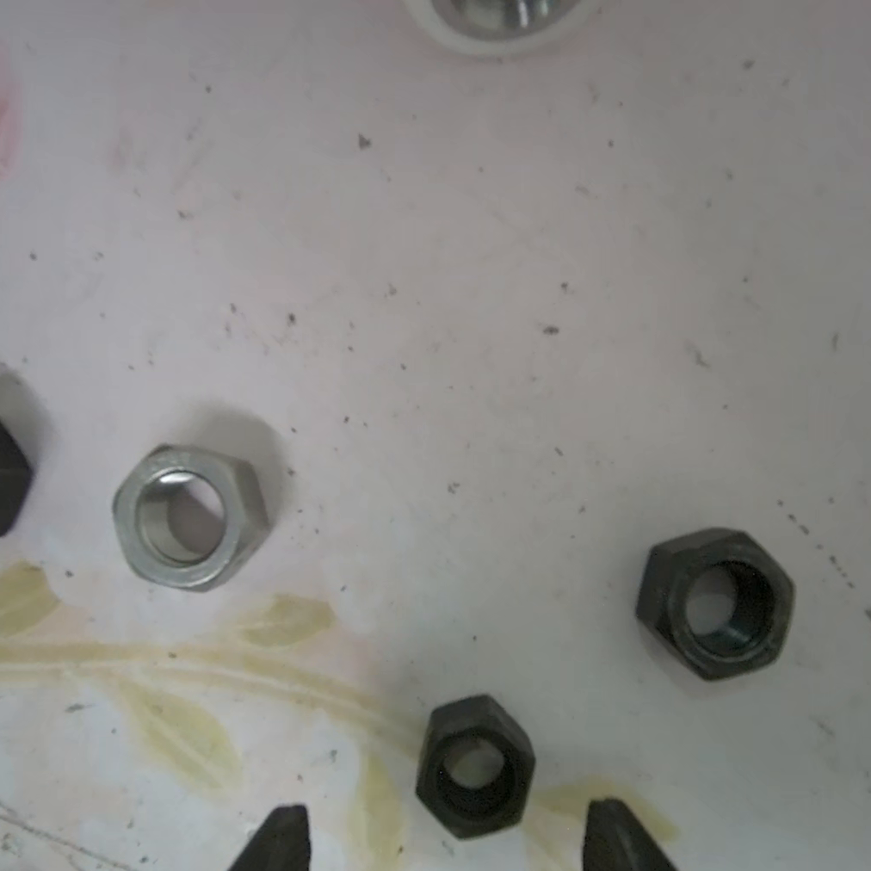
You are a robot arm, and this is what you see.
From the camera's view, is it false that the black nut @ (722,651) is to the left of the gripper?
yes
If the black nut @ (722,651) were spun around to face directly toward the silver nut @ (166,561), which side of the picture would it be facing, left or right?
left
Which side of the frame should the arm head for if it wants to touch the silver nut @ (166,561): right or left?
left
